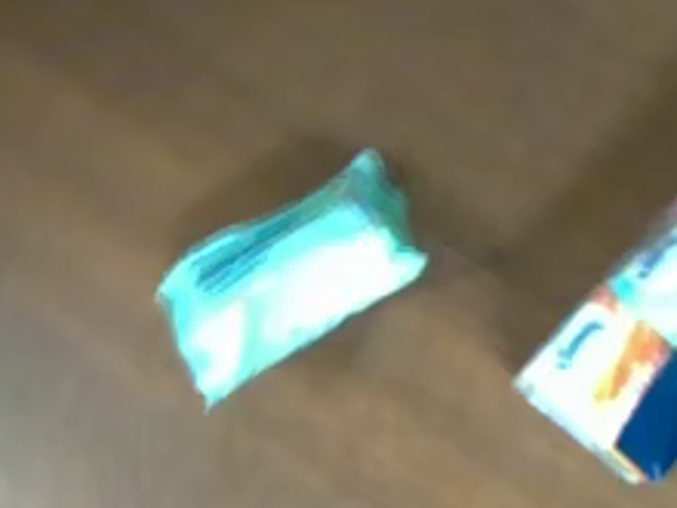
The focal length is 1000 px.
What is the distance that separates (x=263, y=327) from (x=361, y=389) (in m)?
0.060

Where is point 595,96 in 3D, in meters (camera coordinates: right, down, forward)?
(0.129, -0.078, 0.491)

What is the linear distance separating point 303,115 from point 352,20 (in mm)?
55

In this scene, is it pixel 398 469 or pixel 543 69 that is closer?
pixel 398 469

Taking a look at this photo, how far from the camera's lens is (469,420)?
0.460m

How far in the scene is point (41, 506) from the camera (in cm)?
46.6

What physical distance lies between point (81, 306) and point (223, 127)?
10.7 centimetres

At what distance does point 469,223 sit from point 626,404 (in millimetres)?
124

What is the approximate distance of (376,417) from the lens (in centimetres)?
46.4

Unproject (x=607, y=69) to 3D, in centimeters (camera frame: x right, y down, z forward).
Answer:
(13.6, -9.3, 49.4)

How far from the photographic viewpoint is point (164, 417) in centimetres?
47.1

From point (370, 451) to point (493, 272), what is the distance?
102 mm

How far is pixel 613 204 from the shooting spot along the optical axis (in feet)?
1.569

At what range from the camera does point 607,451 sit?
0.404 metres

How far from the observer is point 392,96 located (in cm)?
49.8

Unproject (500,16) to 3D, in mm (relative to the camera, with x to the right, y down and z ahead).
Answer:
(83, -119, 504)

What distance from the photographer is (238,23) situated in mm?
512

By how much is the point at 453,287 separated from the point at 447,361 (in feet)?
0.117

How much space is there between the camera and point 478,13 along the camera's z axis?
505mm
